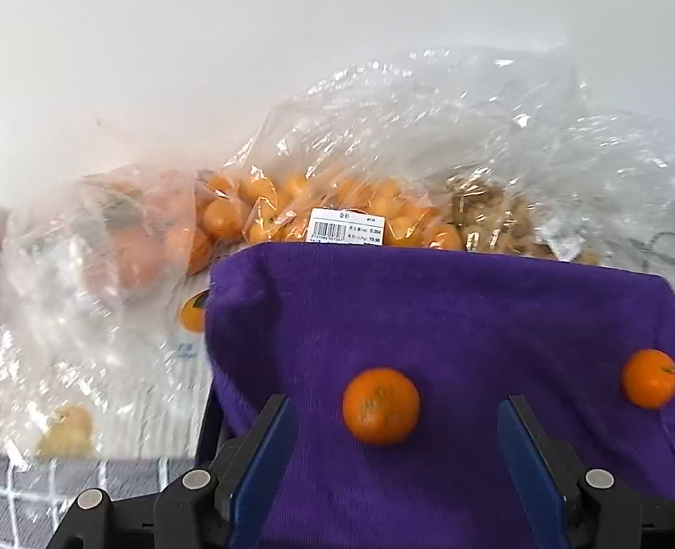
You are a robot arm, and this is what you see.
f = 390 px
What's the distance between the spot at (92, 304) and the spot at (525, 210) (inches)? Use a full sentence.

Going straight from the spot at (92, 304) to the spot at (525, 210) covers 12.8 in.

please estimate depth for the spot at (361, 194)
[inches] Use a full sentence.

Along the camera's viewing axis, the spot at (361, 194) is 11.6 in out.

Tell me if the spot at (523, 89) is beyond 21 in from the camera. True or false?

False

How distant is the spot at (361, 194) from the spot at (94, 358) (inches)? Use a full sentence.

The vector from the spot at (94, 358) to the spot at (361, 194) has a length of 9.0 in.

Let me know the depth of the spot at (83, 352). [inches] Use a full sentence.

The spot at (83, 352) lies at roughly 8.6 in from the camera.

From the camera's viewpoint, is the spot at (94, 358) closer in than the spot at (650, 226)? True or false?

True

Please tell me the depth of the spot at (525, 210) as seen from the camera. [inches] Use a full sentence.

The scene depth at the spot at (525, 210) is 10.9 in.

